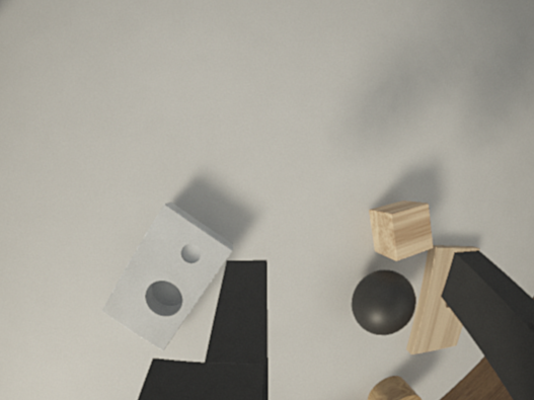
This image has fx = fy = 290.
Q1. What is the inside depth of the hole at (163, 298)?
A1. 0.015 meters

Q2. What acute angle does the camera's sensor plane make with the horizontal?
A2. 8°

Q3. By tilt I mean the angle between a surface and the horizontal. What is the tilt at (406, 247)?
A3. 0°

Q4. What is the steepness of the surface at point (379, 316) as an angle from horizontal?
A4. 36°

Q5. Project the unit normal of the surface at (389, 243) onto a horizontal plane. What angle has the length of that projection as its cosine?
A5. 1°

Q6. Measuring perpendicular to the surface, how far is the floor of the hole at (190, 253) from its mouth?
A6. 0.003 meters

